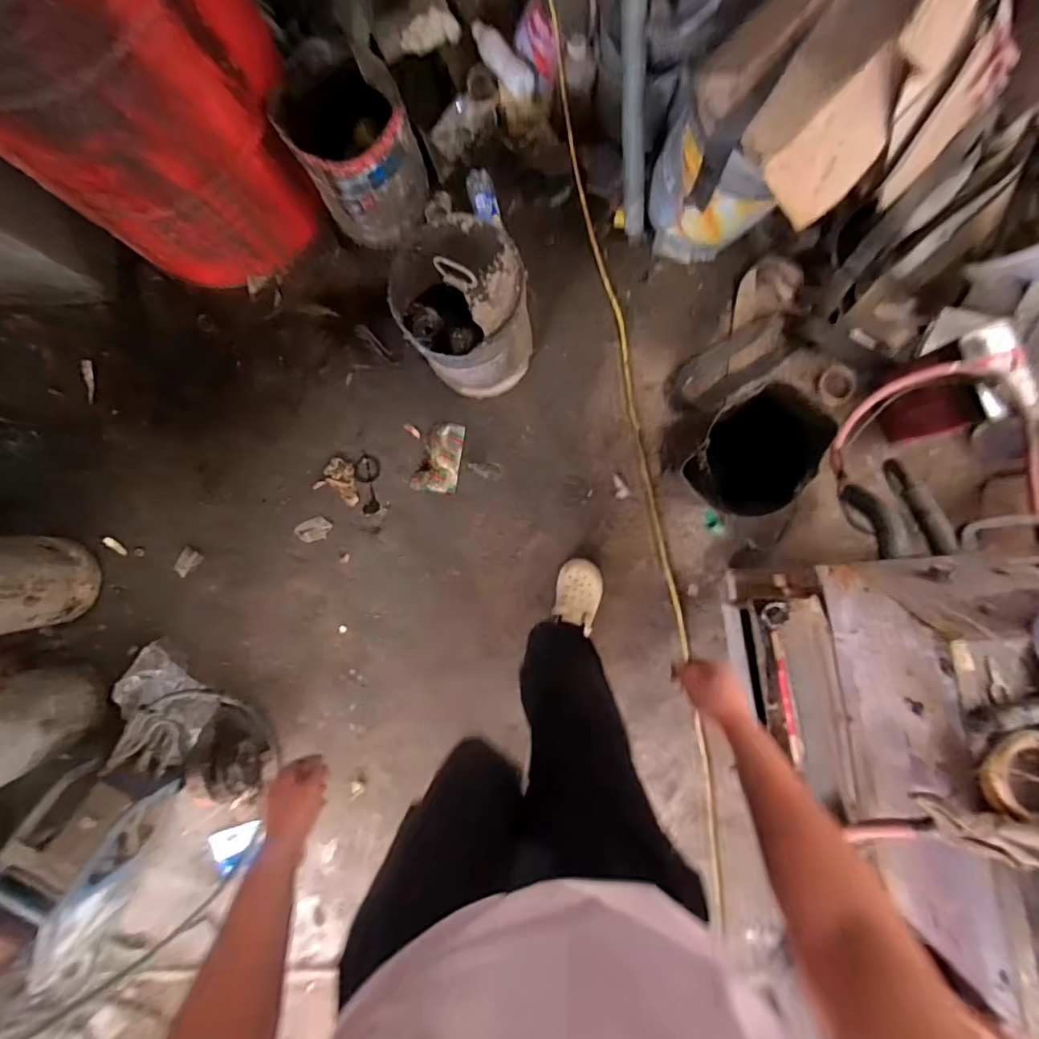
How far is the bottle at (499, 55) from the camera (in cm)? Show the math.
Opposite edges: (471, 26), (532, 96)
Actual size ≈ 21.5 cm
Apparent size = sqrt((532 - 471)^2 + (96 - 26)^2) = 93 px
Focal length ≈ 530 px
Depth = focal length * actual size / apparent size = 530 * 21.5 / 93 = 122.5 cm
